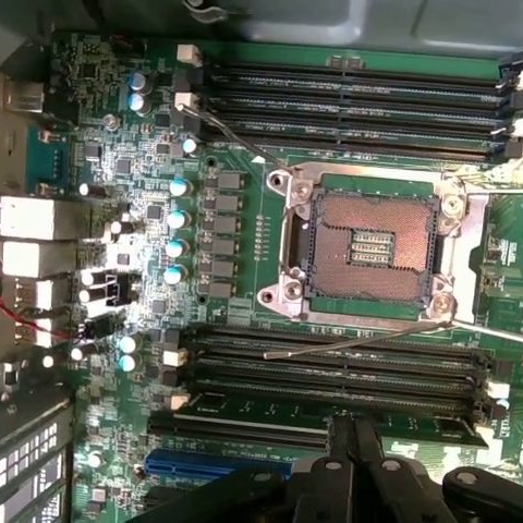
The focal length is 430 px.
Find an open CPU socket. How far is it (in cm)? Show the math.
Pixel: (361, 245)
Endpoints: (281, 240), (469, 255)
Apparent size = √((469 − 281)² + (255 − 240)²) = 189 px
True size ≈ 8.6 cm
Distance from the camera = focal length × true size / apparent size = 430 × 8.6 / 189 = 19.6 cm
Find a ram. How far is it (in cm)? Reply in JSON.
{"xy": [241, 414], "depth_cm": 18.9}
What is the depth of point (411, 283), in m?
0.203
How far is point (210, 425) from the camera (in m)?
0.207
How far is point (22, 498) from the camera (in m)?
0.189
